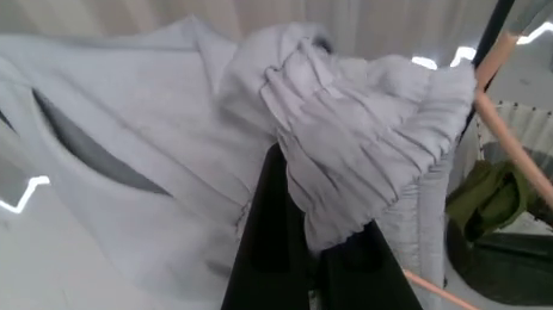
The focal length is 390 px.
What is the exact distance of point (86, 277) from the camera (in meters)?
1.295

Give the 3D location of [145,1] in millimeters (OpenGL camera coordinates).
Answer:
(-359, 421, -1056)

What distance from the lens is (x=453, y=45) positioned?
1.575 metres

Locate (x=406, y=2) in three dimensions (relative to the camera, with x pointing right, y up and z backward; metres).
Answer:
(0.451, 0.526, -1.351)

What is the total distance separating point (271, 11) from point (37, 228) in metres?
1.152

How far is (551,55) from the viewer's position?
163.4 centimetres

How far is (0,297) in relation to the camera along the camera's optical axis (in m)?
1.282

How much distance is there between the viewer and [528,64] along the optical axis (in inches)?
63.90

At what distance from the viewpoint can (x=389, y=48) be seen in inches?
58.84

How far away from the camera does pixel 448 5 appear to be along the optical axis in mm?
1408

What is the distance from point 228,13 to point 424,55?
84.8 centimetres

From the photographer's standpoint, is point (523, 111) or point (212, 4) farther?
point (212, 4)

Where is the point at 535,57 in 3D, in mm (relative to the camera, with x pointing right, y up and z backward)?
(1084, 407, -1639)

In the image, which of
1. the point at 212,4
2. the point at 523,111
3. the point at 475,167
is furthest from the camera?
the point at 212,4

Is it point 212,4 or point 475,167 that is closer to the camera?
point 475,167

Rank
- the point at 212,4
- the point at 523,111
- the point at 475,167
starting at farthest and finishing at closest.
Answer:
the point at 212,4 → the point at 523,111 → the point at 475,167

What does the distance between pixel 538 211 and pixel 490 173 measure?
0.125m

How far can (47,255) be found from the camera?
134.9cm

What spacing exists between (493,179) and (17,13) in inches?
47.37

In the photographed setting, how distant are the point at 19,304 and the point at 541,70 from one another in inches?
84.71

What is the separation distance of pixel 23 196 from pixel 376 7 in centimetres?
149.8

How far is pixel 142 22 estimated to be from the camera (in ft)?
3.618
